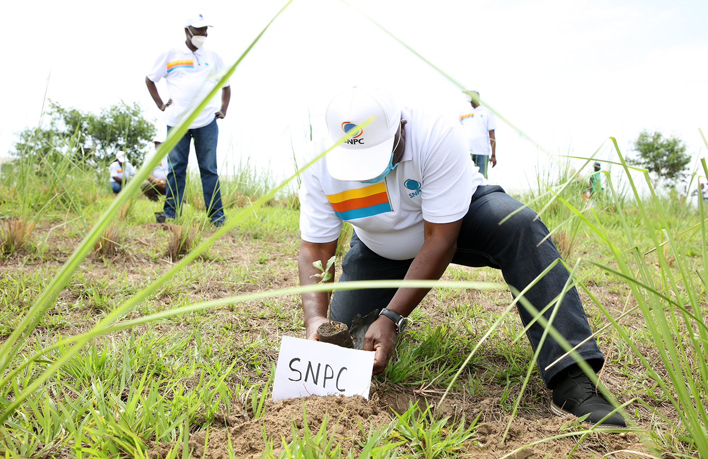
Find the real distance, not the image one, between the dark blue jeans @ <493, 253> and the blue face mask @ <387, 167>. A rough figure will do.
0.4 m

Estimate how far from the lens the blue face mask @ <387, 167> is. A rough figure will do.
1.2 m

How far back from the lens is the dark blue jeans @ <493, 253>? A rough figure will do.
1.3 m

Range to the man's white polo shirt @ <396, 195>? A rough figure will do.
1.3 m

